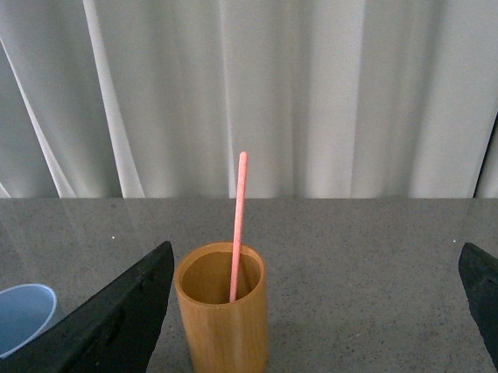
1. How far is the blue cup beyond where the jaws currently end, along the gripper axis?
about 0.143 m
2. Move the end effector until it points at the blue cup — how far in each direction, sideways and vertical?
left: 0.247 m and down: 0.206 m
